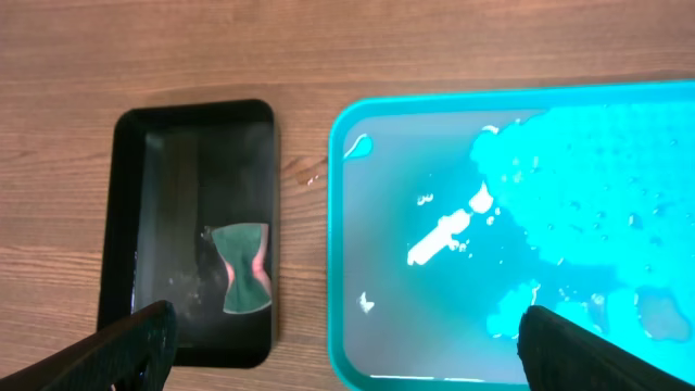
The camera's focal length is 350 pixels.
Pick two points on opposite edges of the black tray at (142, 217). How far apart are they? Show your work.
True size ≈ 27.4 cm
Edges: (187, 366), (190, 104)
Apparent size = √((190 - 187)² + (366 - 104)²) = 262 px
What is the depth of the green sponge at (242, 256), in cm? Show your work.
True size ≈ 8.9 cm
Edges: (237, 224), (253, 312)
Apparent size = √((253 - 237)² + (312 - 224)²) = 89 px
Distance from the camera = focal length · true size / apparent size = 350 · 8.9 / 89 = 35.0 cm
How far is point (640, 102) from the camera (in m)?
0.36
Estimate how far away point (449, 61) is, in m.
0.39
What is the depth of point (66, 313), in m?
0.41
